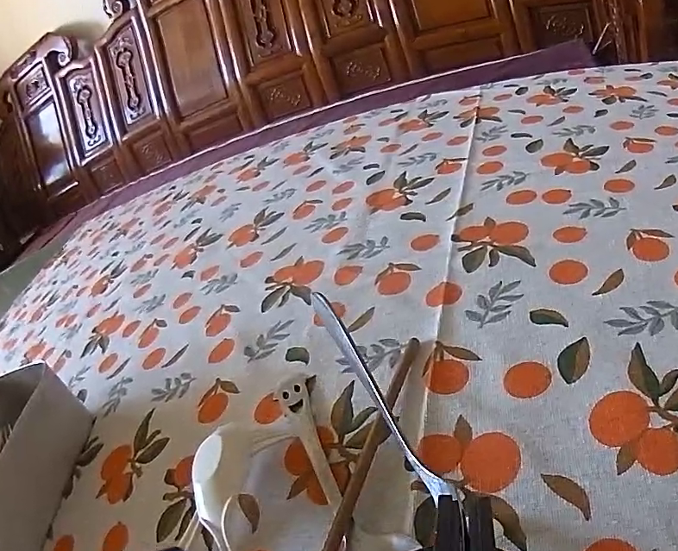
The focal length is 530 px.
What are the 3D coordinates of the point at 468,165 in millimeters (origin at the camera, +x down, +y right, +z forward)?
(-90, 100, 413)

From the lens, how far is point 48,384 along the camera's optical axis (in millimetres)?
309

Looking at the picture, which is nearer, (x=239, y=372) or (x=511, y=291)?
(x=511, y=291)

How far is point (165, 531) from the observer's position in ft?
0.758

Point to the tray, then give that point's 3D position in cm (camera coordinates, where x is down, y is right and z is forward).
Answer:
(9, 458), at (9.3, -20.5, 26.3)

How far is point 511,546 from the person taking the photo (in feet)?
0.516

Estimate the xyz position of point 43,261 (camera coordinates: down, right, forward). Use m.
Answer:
(-0.050, -0.523, 0.835)

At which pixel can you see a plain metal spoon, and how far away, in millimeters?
(363,372), 261 millimeters

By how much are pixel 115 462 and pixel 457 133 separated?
397mm

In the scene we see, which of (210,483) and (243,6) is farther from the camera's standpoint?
(243,6)

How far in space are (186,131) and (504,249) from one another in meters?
1.381

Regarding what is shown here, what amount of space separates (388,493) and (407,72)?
118.1 cm

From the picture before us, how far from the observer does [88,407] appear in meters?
0.361

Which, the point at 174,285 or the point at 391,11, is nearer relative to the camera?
the point at 174,285

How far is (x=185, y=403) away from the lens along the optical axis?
0.307 m

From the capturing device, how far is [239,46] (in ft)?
4.392

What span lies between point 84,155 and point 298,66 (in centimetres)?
84.8

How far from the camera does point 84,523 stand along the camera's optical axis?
261 mm

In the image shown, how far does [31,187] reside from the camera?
1820mm
